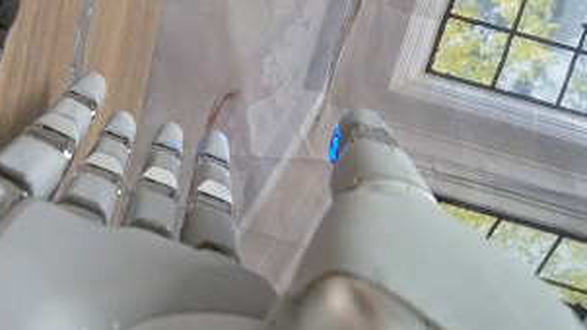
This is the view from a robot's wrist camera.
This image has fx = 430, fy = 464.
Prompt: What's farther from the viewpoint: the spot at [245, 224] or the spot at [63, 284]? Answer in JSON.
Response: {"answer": "spot at [245, 224]"}

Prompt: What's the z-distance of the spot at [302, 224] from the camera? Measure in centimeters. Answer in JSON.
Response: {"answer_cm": 50.9}

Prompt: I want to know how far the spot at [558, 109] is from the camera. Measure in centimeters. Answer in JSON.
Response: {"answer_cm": 53.7}

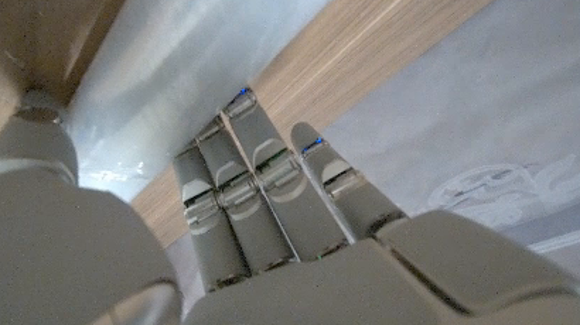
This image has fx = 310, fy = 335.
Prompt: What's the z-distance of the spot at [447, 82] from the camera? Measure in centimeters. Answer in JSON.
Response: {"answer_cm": 35.2}

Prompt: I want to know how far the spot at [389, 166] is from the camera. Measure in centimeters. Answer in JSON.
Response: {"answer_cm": 41.1}

